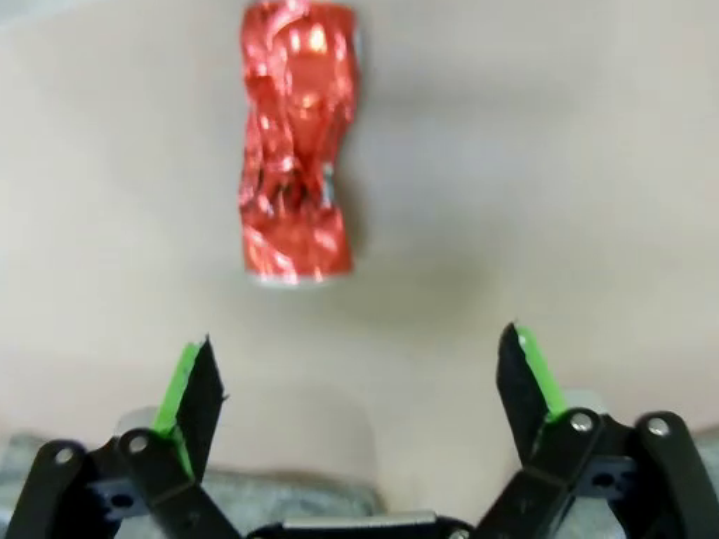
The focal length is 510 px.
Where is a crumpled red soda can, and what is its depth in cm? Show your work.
Location: (297, 139)
Edge pixels: (245, 138), (343, 139)
Apparent span = √((343 - 245)² + (139 - 138)²) = 98 px
Actual span ≈ 4.4 cm
Distance = focal length × actual span / apparent span = 510 × 4.4 / 98 = 22.9 cm
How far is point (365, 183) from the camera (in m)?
0.254
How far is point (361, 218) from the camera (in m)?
0.255
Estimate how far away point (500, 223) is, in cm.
24.6
